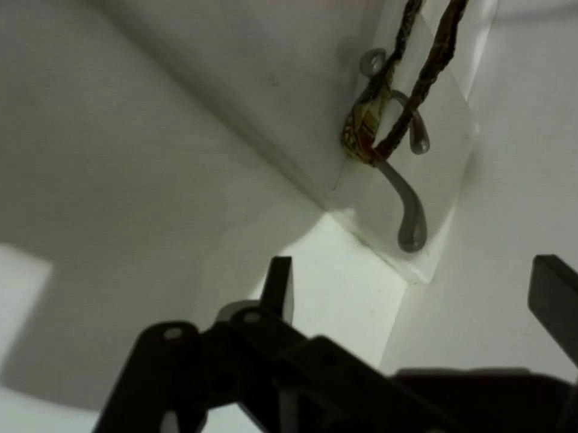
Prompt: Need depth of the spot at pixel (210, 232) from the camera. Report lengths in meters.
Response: 0.194 meters

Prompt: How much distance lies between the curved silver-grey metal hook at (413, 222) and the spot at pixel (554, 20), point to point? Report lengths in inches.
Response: 10.7 inches

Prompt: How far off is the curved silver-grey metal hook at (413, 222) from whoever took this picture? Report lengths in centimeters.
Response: 17.4 centimeters

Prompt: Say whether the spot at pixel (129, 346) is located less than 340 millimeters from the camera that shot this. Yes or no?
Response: yes

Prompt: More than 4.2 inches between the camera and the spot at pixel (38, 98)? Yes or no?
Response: yes

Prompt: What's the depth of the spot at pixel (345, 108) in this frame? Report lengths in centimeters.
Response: 22.2 centimeters

